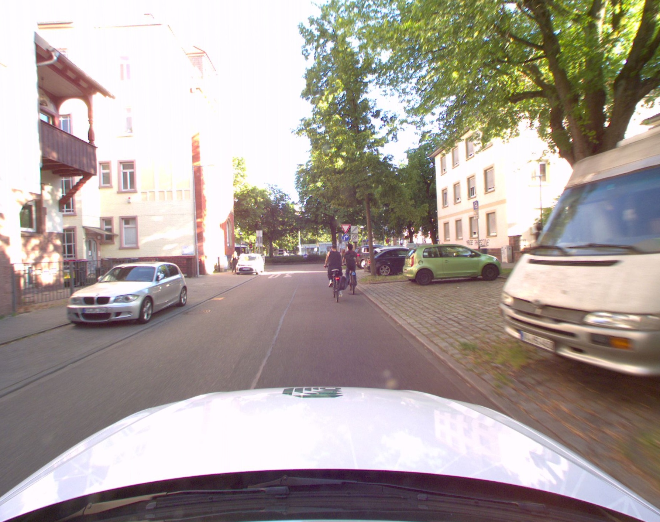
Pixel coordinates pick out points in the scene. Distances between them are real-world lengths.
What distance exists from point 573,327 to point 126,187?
2762cm

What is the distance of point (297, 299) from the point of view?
11296mm

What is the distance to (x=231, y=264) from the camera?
1272 inches

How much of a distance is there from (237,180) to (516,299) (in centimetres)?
3504

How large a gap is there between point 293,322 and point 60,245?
13636 mm

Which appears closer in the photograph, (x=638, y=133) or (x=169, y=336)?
(x=638, y=133)

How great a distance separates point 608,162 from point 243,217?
121 feet

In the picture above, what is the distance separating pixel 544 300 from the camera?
3864 millimetres

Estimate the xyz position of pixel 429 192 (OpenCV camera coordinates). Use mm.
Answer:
(11867, -8207, 44194)

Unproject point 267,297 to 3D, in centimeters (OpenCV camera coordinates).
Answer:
(-223, 125, 1231)

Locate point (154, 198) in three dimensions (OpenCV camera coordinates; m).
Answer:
(-12.68, -4.38, 24.65)

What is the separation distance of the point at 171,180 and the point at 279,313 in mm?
20000

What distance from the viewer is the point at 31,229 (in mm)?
13882

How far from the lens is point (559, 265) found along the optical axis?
3.93 m

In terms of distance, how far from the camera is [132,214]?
2460 cm

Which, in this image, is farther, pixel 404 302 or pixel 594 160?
pixel 404 302

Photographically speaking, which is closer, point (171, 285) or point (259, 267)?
point (171, 285)

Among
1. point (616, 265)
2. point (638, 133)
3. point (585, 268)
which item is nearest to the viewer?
point (616, 265)

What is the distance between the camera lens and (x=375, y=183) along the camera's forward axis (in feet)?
50.8

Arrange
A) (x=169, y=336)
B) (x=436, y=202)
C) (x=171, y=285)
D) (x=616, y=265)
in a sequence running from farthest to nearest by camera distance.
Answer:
1. (x=436, y=202)
2. (x=171, y=285)
3. (x=169, y=336)
4. (x=616, y=265)

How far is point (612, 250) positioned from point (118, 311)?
27.8 ft

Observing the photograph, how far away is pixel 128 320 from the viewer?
7.78m

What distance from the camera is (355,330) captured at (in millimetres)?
7033
